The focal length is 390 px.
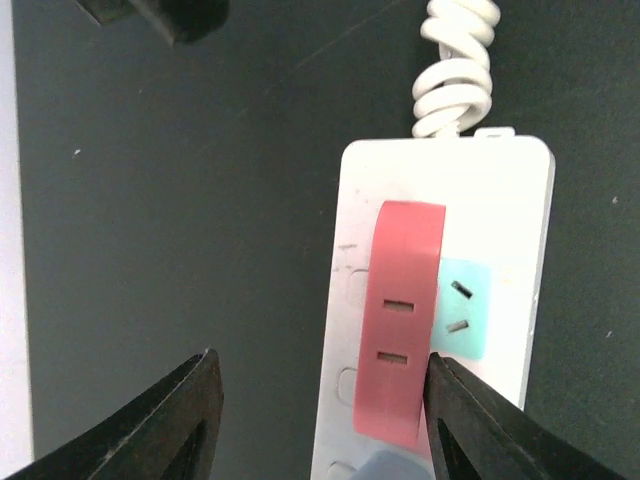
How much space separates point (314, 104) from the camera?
21.2cm

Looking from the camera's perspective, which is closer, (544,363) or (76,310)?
(544,363)

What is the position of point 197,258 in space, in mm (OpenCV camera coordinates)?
(-84, 10, 265)

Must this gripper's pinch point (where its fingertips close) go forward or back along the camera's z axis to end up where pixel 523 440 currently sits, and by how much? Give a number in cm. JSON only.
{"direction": "back", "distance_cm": 3.8}

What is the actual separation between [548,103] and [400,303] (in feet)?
0.36

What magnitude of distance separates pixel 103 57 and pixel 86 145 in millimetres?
80

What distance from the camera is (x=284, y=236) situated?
0.22 m

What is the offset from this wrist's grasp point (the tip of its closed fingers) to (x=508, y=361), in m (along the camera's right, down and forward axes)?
(0.062, 0.006, 0.034)

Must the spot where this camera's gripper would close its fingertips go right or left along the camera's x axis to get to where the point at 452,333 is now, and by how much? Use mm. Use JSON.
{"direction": "right", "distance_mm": 46}

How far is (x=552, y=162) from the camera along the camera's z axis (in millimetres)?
132

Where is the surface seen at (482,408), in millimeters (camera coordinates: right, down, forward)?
(28, 29, 67)

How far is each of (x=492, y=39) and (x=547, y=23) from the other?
0.069 feet

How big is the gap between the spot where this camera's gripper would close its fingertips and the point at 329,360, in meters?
0.07

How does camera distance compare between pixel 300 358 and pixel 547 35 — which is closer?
pixel 547 35

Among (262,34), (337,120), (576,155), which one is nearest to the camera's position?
(576,155)

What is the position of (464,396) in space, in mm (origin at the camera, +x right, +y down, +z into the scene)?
(27, 28, 72)

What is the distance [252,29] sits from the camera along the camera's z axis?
0.24 meters

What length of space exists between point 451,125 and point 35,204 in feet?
1.49

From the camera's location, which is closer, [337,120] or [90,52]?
[337,120]

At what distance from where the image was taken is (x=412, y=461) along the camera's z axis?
144mm

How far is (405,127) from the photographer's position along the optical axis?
0.597ft

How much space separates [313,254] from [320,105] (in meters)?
0.08

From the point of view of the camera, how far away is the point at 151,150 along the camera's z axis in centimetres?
29.9

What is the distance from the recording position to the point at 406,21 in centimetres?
18.3

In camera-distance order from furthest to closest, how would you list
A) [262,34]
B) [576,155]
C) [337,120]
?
1. [262,34]
2. [337,120]
3. [576,155]

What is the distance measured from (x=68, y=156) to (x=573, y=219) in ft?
1.39

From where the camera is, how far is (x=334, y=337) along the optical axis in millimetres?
165
